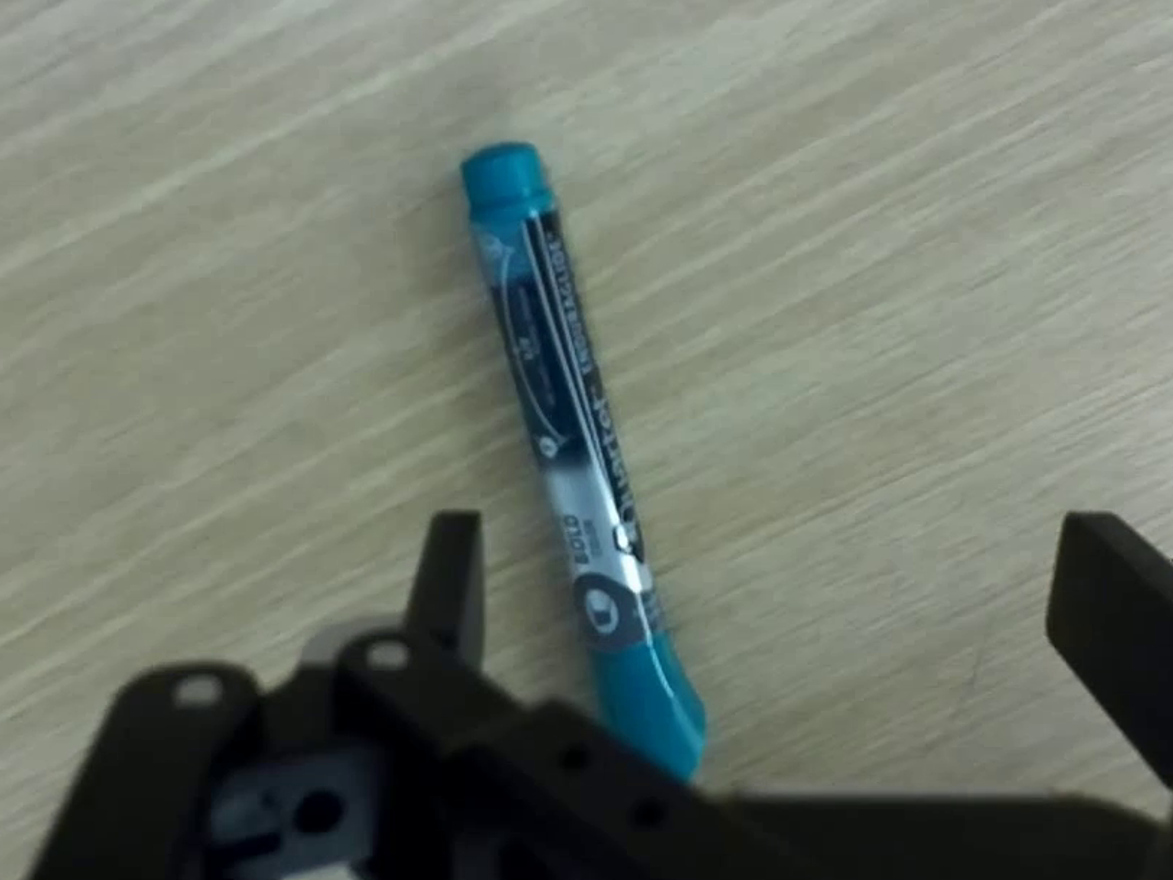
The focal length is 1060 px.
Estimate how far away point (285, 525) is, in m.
0.21
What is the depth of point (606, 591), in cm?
20.4
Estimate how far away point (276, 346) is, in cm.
19.7
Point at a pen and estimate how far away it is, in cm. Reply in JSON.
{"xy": [650, 704], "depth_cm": 20.9}
